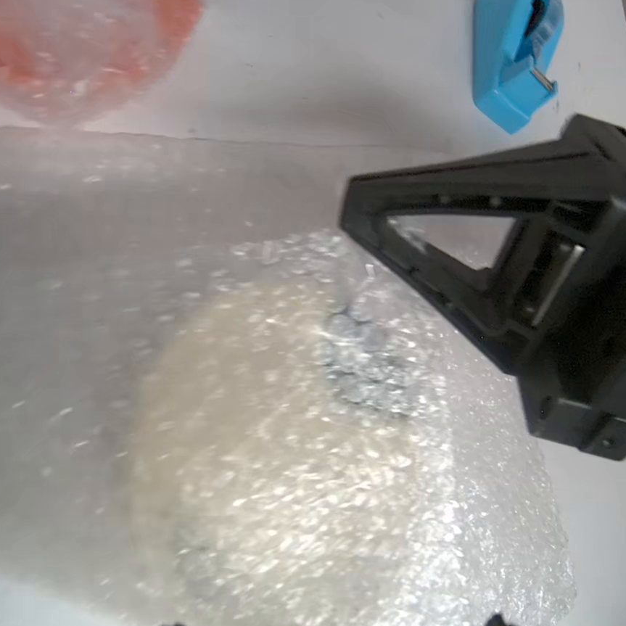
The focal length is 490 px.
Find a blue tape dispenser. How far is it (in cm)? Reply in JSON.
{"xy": [519, 11], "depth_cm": 34.9}
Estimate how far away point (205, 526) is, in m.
0.202
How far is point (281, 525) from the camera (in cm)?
22.2
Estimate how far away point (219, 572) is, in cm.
20.4
